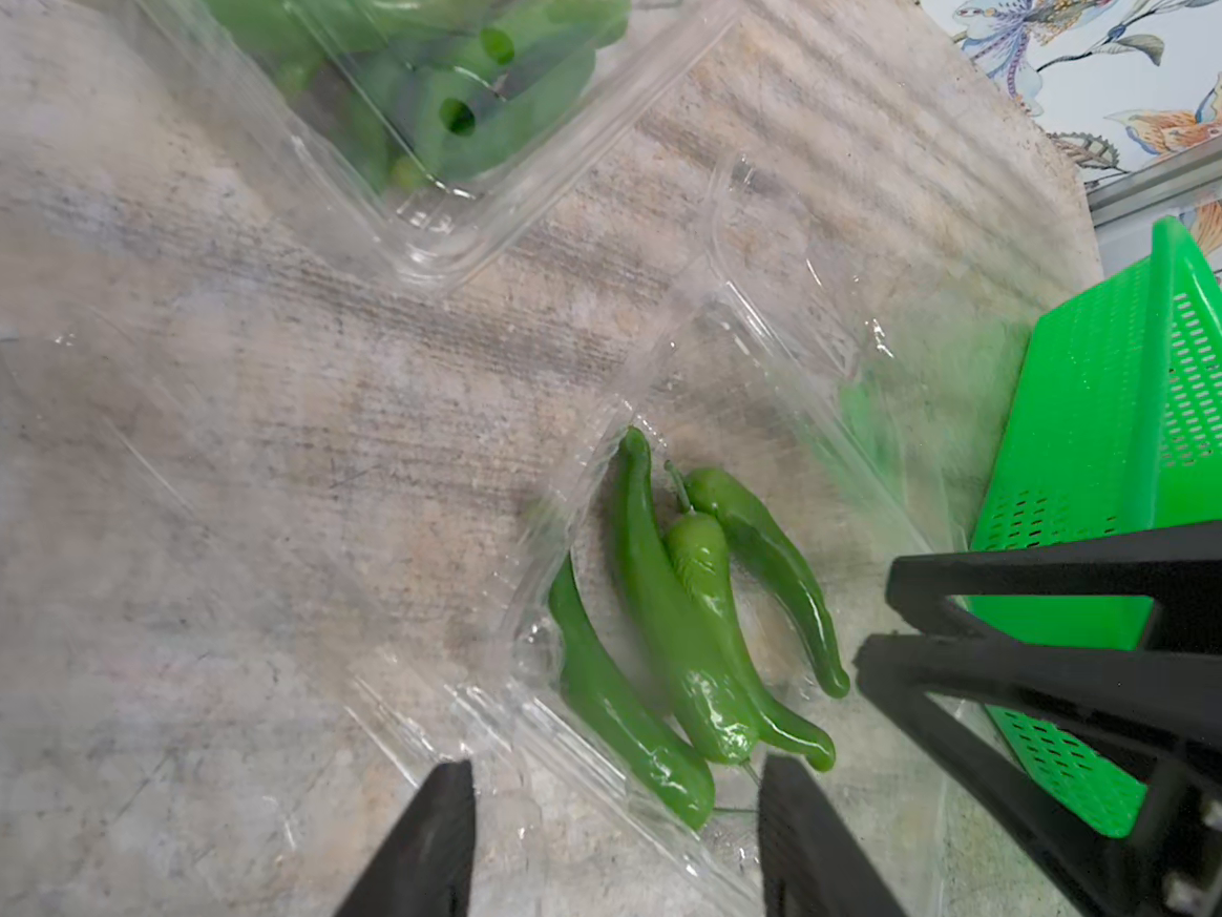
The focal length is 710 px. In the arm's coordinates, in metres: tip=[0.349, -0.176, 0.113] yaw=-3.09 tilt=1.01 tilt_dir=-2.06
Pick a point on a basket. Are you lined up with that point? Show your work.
Basket: at (1129, 420)
Going straight down, the gripper lands at: (352, 747)
Offset right in the image ≈ 0.322 m
Offset up in the image ≈ 0.119 m
Image right, in the arm's axes = (cos(yaw), sin(yaw)) = (cos(-3.09), sin(-3.09)) = (-0.999, -0.052)
Image up, in the arm's axes = (-sin(yaw), cos(yaw)) = (0.052, -0.999)
Move = offset right × image right + offset up × image up = 0.322 × (-0.999, -0.052) + 0.119 × (0.052, -0.999) = (-0.315, -0.136) m
Target = tip + move = (0.349, -0.176) + (-0.315, -0.136) = (0.034, -0.312) m
Distance to move = √((-0.315)² + (-0.136)²) = 0.343 m
Lined up (within 0.02 m)? 0.343 ≥ 0.02, so no
